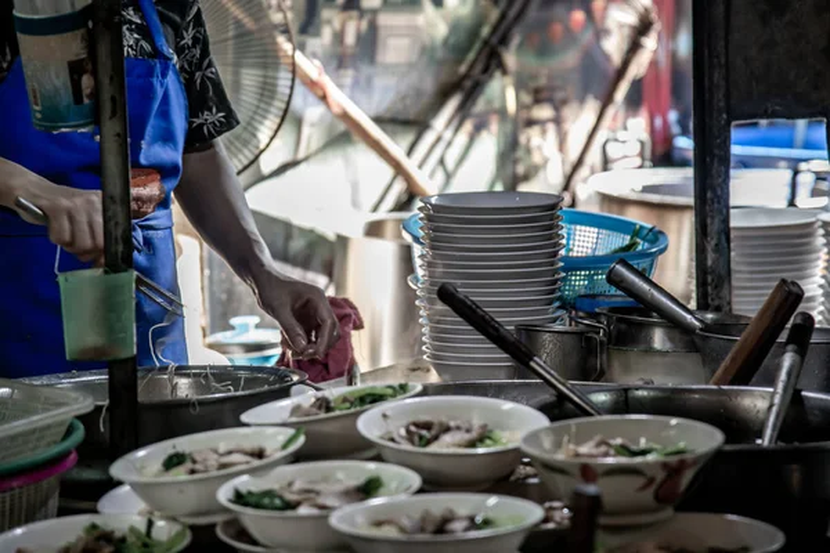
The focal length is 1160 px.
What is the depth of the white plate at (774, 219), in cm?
387.5
